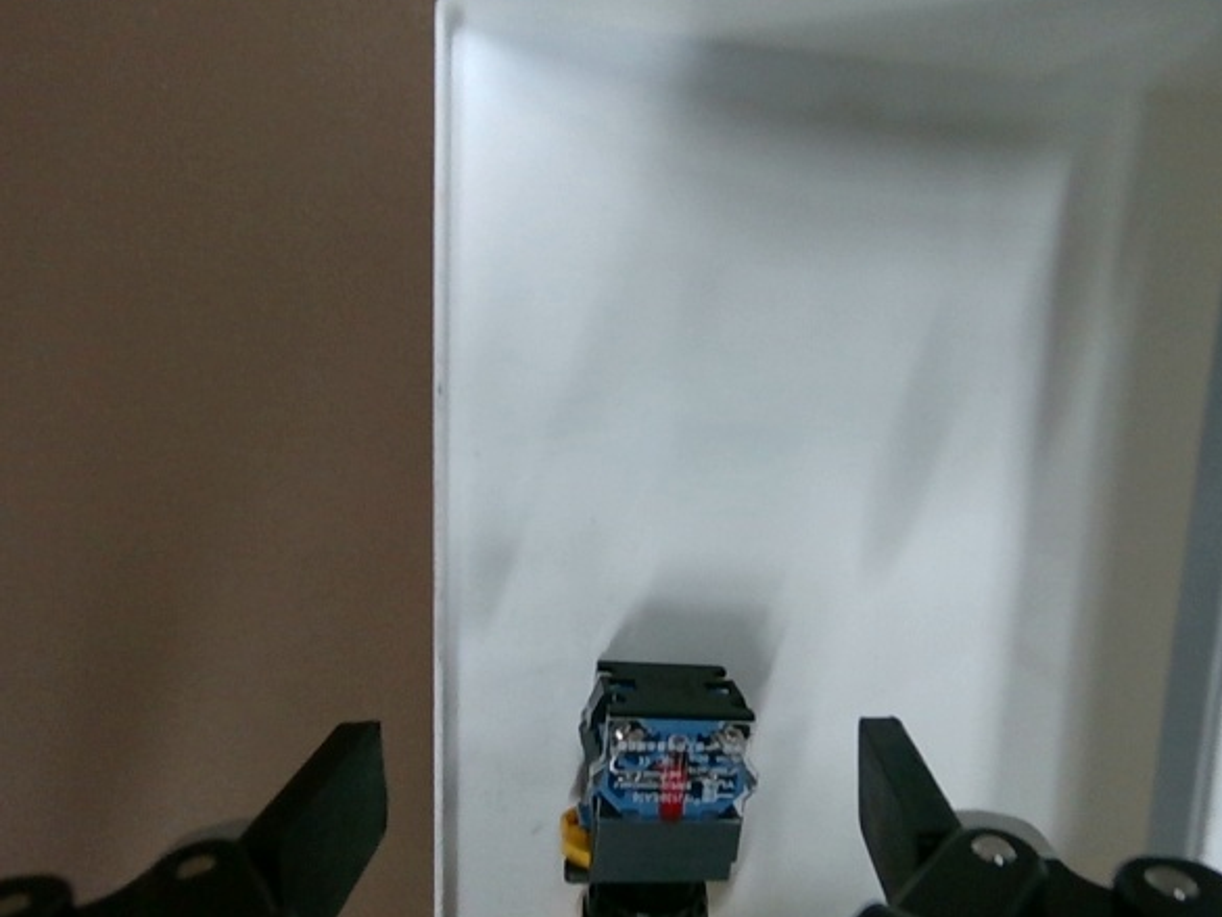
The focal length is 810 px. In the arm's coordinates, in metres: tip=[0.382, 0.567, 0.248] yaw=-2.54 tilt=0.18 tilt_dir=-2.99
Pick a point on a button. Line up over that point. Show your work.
Button: pixel (663, 769)
Where the gripper would land: (617, 720)
Gap right in the picture: about 0.008 m
Gap up in the picture: about -0.009 m
Picture right, in the arm's axes = (cos(yaw), sin(yaw)) = (cos(-2.54), sin(-2.54)) = (-0.824, -0.566)
Picture up, in the arm's axes = (-sin(yaw), cos(yaw)) = (0.566, -0.824)
Move = gap right * picture right + gap up * picture up = 0.008 * (-0.824, -0.566) + (-0.009) * (0.566, -0.824) = (-0.012, 0.003) m
Goal = tip + move = (0.382, 0.567) + (-0.012, 0.003) = (0.370, 0.570) m
Length of the move = sqrt((-0.012)^2 + 0.003^2) = 0.012 m
Lined up before moving (within 0.02 m)? 0.012 < 0.02, so yes
